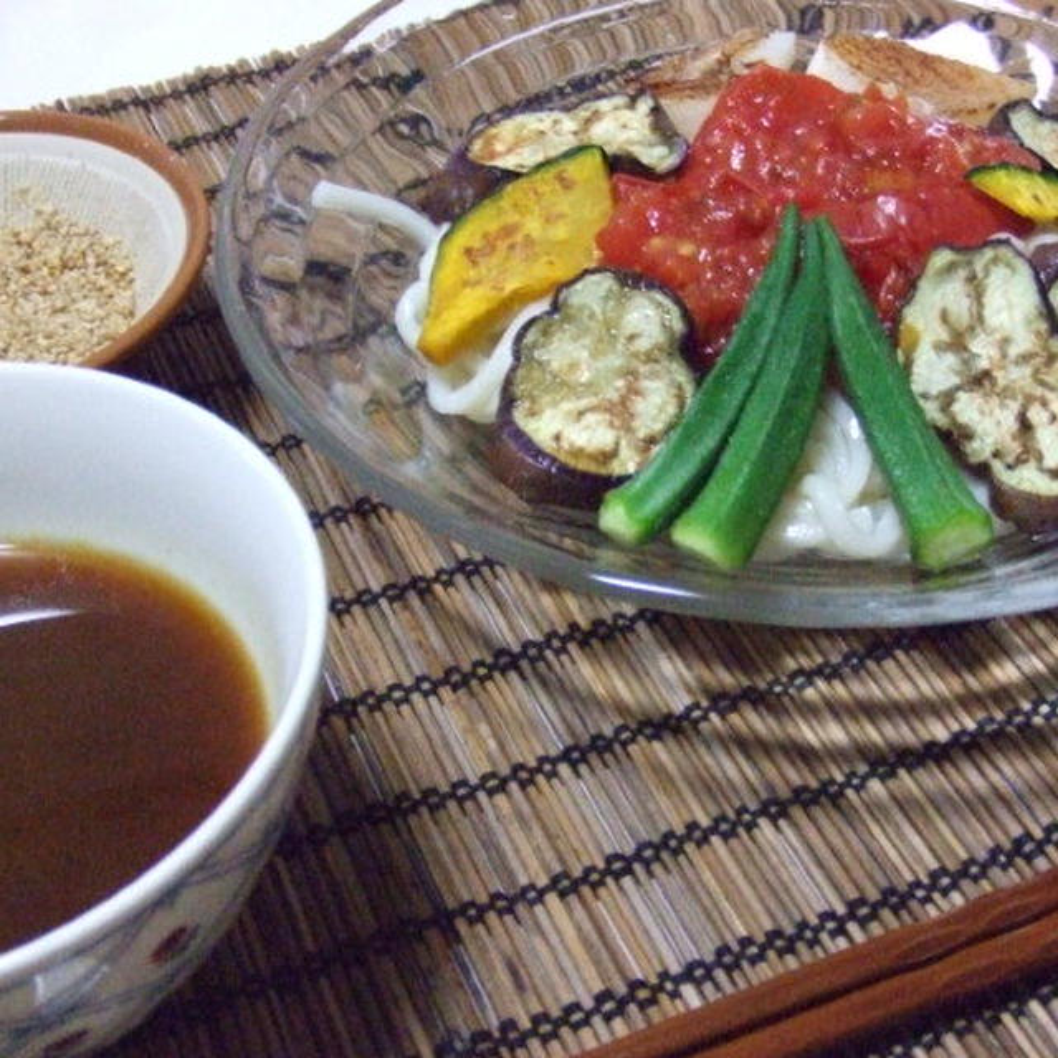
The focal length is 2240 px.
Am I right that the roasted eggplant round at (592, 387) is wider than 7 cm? Nope
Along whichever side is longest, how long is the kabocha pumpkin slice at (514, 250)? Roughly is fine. About 6 cm
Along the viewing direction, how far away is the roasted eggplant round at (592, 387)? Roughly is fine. About 52 cm
